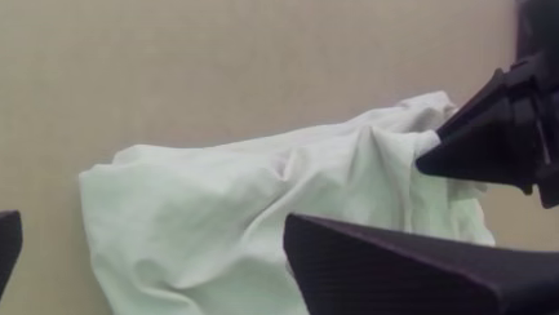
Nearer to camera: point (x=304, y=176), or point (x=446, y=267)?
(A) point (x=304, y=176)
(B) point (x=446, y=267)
(B)

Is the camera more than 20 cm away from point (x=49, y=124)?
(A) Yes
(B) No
(A)

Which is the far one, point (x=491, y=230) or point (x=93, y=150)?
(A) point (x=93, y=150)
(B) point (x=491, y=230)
(B)

